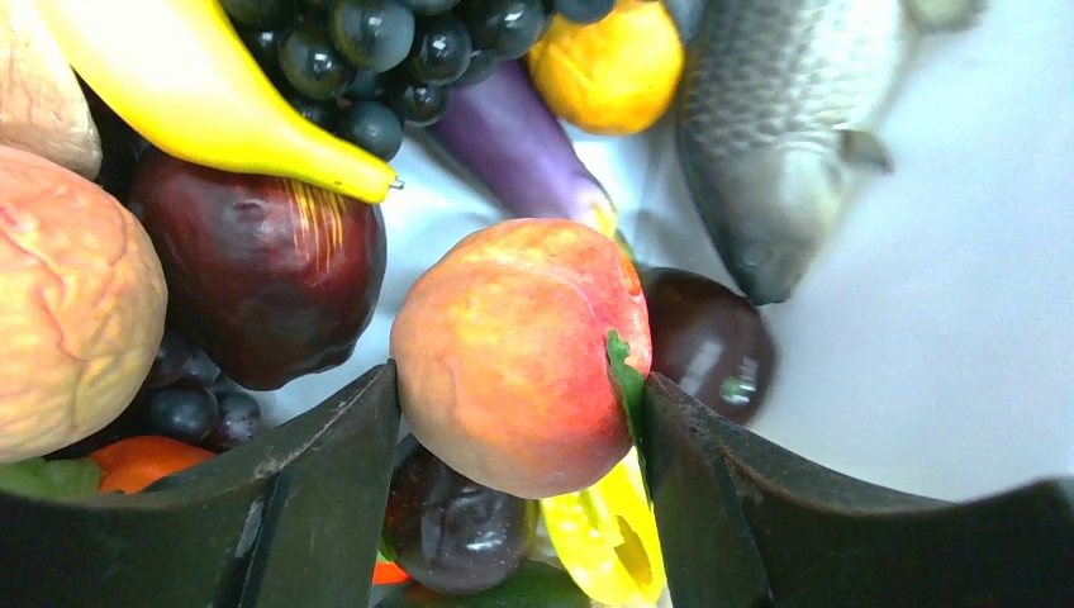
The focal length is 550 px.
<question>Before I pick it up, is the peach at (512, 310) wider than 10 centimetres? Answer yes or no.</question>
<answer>no</answer>
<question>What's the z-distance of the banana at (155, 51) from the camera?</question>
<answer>about 11.2 centimetres</answer>
